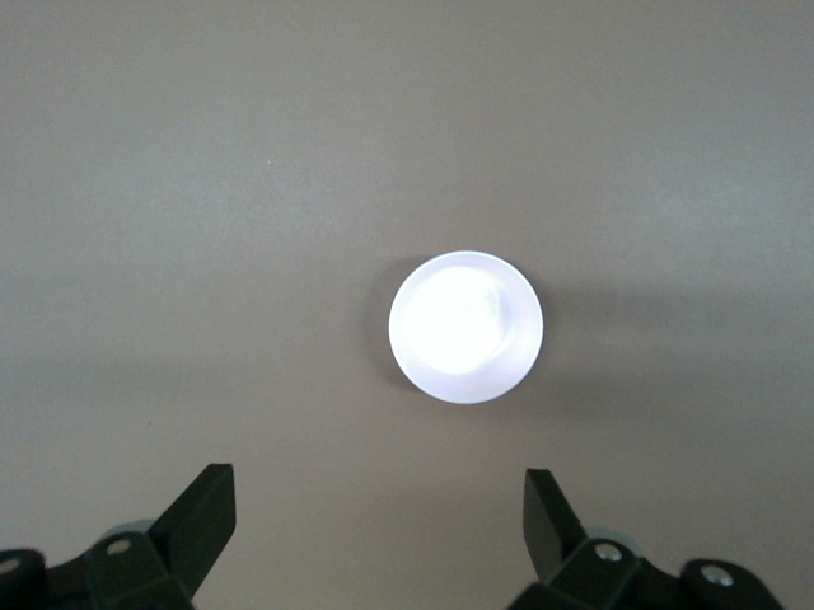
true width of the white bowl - 12 centimetres
